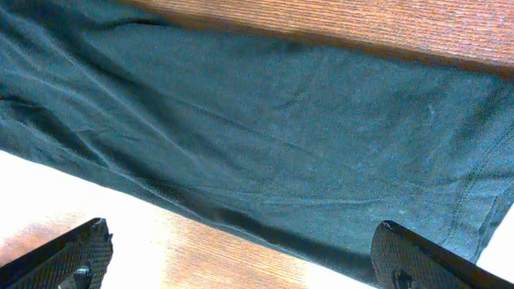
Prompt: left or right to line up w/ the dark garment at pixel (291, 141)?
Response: Right.

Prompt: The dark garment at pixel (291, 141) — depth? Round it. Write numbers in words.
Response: Twenty-four centimetres.

